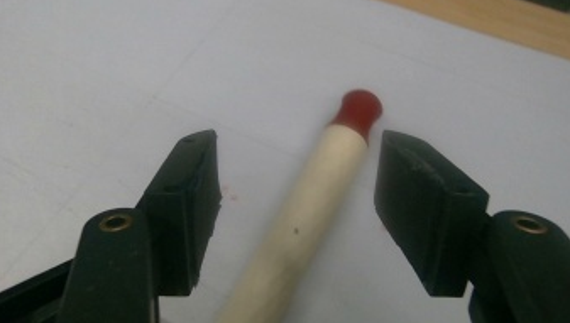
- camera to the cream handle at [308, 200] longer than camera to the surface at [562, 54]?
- no
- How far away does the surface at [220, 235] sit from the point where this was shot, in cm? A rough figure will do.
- approximately 16 centimetres
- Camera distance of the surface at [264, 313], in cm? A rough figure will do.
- approximately 14 centimetres
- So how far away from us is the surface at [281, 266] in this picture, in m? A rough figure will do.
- approximately 0.15 metres
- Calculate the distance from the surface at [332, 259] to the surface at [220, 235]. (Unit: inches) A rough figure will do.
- approximately 2 inches
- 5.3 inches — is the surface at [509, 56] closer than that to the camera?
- no
